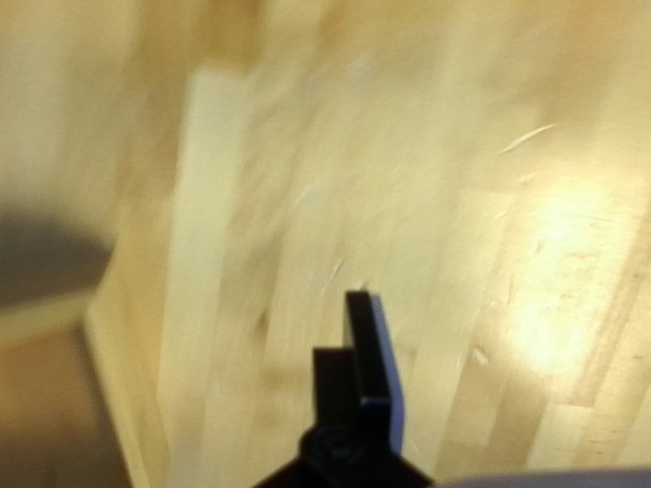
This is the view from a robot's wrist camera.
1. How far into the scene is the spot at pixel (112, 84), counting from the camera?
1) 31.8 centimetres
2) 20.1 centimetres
1)
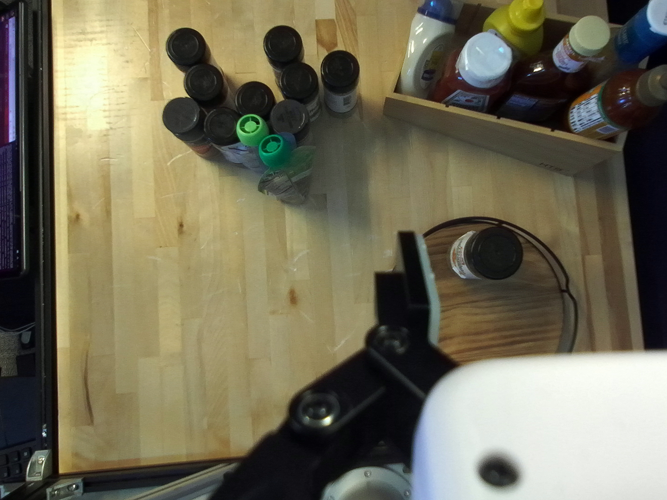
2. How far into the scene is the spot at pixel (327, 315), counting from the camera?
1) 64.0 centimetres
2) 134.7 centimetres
1)
